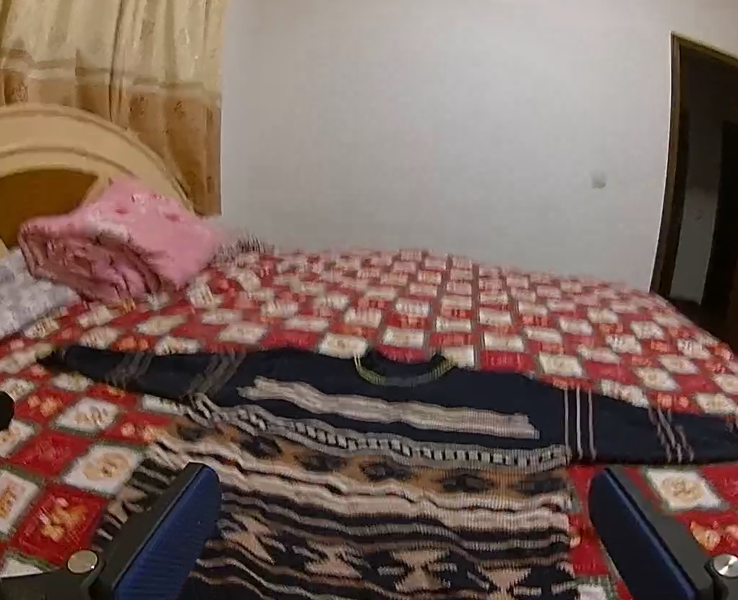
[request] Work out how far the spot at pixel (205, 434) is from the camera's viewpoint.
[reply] I'd say 45.2cm.
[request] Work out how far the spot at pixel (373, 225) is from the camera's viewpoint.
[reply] I'd say 243.5cm.
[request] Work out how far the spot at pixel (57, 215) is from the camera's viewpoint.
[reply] I'd say 110.6cm.
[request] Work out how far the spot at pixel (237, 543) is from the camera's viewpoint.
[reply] I'd say 30.8cm.
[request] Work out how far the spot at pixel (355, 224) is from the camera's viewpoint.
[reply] I'd say 244.5cm.
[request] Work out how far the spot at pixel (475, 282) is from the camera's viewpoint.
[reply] I'd say 135.2cm.
